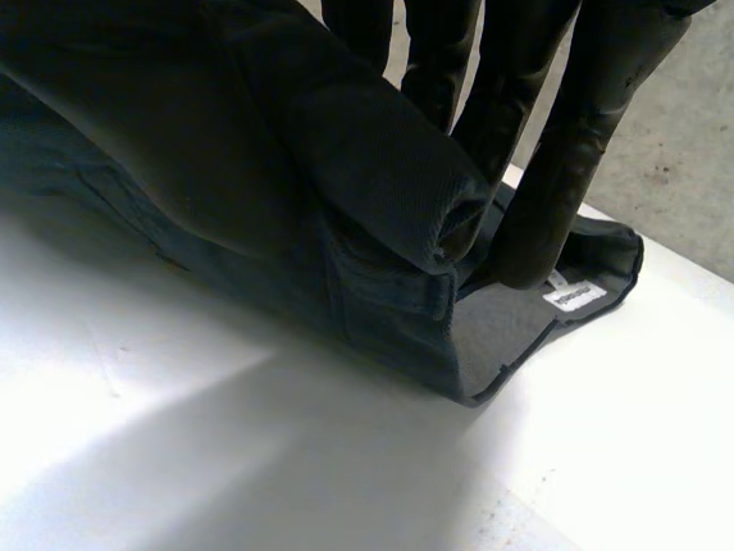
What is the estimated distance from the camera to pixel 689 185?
57.4 cm

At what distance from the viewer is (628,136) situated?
59.8 centimetres

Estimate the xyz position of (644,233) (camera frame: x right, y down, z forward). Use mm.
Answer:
(337, -51, 609)

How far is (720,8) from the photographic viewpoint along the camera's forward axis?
20.63 inches

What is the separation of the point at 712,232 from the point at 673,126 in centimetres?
13.0

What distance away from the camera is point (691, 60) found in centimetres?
54.8

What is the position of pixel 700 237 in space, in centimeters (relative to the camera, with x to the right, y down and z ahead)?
(38.6, -4.4, 58.0)

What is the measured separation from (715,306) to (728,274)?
10.6cm

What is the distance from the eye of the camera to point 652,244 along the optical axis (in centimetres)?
59.3

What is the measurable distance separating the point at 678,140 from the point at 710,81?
2.59 inches

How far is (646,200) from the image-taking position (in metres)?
0.603

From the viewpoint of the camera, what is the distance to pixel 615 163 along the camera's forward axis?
0.612 metres

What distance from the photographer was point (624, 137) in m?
0.601

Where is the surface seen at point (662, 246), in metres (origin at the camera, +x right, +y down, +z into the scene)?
(0.352, -0.034, 0.596)

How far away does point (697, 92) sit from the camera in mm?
552
